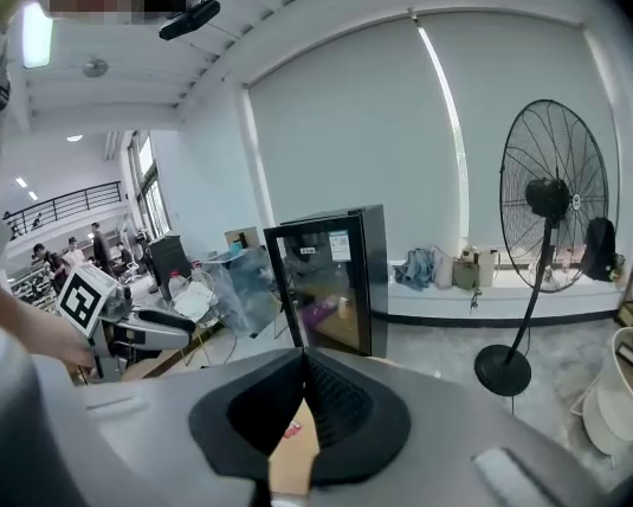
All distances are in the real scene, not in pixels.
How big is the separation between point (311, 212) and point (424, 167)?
1.025m

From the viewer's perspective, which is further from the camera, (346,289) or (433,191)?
(433,191)

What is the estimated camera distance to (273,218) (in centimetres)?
190.4

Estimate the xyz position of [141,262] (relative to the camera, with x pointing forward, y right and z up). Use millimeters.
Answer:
(2551, -3342, -135)

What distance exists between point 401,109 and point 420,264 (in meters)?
1.171

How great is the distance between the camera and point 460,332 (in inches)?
45.76

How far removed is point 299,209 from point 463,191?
1.397 metres

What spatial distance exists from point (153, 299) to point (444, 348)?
3770 millimetres

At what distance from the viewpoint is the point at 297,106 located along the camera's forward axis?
1.381 meters

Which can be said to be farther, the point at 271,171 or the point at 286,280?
the point at 271,171

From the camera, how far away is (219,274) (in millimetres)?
1450

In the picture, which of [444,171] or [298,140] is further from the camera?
[298,140]

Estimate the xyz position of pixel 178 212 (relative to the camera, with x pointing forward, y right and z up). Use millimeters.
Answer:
(2492, -2300, 712)

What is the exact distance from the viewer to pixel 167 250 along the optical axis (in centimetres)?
206.8

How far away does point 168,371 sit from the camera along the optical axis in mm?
1179

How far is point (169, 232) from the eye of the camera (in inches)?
89.36

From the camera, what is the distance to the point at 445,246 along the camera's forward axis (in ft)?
4.289

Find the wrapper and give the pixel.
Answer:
(292,432)
